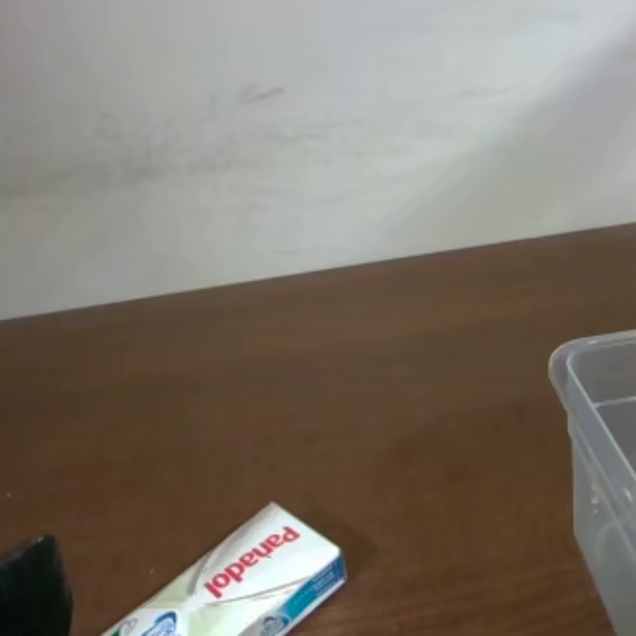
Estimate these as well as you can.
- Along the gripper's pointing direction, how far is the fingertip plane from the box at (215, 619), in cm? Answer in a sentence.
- Depth-wise, along the approach, the box at (215, 619) lies in front of the fingers by 10.9 cm.
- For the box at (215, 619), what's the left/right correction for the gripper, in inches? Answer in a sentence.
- The side-to-side move that centers the gripper on the box at (215, 619) is 2.6 in left.
